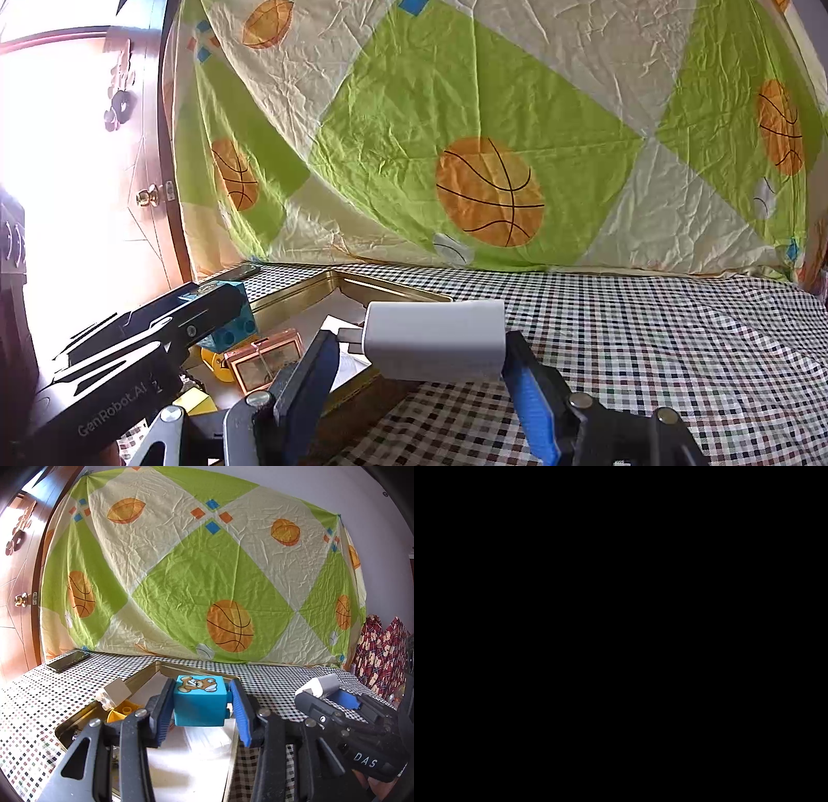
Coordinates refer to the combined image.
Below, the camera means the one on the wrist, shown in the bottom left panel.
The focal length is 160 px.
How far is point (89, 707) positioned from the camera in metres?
0.165

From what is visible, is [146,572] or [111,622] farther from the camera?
[111,622]

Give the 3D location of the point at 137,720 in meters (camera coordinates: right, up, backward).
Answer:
(-0.033, -0.040, -0.069)

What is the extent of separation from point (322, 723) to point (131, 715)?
14.0 centimetres

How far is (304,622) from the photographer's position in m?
0.488

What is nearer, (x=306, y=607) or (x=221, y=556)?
(x=221, y=556)

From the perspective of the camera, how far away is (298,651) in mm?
515

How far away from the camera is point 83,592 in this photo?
1.315ft

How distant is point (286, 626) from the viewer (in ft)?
1.599

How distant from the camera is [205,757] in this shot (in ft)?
0.522

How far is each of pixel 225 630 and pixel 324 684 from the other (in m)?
0.367

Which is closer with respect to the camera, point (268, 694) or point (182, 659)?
point (268, 694)

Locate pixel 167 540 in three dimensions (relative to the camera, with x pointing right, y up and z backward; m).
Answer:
(-0.104, 0.304, -0.390)

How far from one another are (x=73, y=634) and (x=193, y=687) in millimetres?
566

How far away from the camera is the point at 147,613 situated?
45.8 centimetres

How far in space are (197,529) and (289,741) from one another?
0.517m

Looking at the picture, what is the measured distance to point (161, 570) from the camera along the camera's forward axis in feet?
1.357
